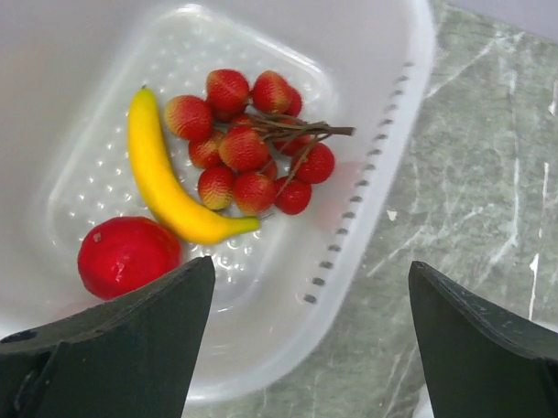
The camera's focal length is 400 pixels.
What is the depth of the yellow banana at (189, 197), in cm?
34.9
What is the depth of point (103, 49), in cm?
35.3
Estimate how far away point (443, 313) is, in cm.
10.8
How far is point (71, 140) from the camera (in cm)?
35.3
